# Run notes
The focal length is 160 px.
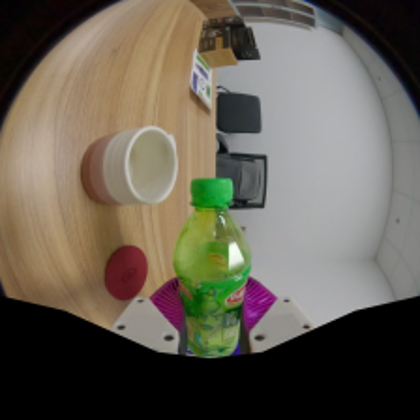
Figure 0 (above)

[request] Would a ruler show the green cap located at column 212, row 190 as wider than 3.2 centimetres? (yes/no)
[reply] no
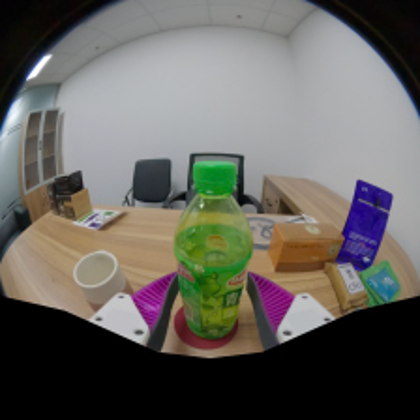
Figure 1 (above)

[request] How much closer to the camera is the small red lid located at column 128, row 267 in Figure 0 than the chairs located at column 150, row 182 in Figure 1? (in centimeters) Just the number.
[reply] 112.4
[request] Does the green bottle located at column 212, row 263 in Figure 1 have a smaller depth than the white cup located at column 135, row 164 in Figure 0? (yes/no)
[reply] yes
